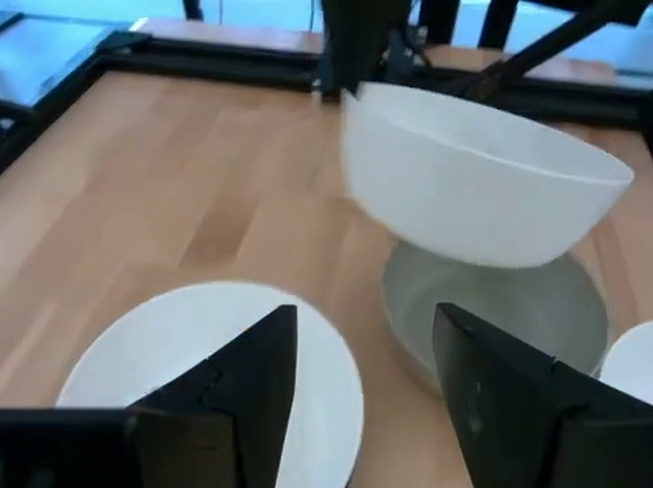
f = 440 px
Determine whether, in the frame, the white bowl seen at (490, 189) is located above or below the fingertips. above
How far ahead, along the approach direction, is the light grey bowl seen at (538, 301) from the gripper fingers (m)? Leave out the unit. 0.235
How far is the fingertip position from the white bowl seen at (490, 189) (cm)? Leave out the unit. 11.3
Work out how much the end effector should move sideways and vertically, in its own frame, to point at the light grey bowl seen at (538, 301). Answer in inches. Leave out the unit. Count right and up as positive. (6.6, -4.3)
